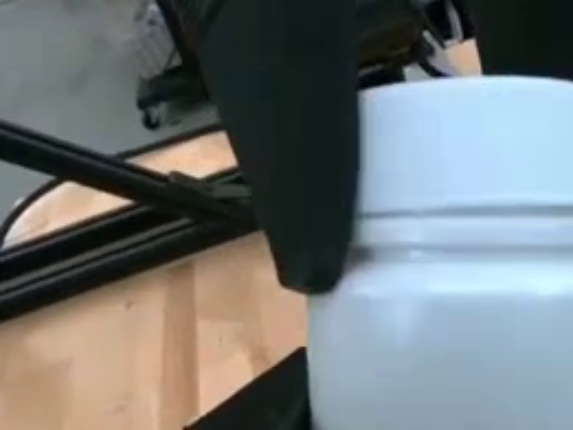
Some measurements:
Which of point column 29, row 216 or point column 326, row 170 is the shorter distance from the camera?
Of point column 29, row 216 and point column 326, row 170, the lower depth value goes to point column 326, row 170.
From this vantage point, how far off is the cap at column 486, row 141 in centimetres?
The cap at column 486, row 141 is at a depth of 7.3 cm.
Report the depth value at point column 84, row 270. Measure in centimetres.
Along the camera's viewing axis, point column 84, row 270 is 58.3 cm out.
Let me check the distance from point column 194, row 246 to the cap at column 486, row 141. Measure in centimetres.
A string stretched from point column 194, row 246 to the cap at column 486, row 141 would measure 51.4 cm.
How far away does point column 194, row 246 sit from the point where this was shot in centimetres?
From where the picture was taken, point column 194, row 246 is about 57.7 cm away.
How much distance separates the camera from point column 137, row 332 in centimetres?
The camera is separated from point column 137, row 332 by 52.8 cm.
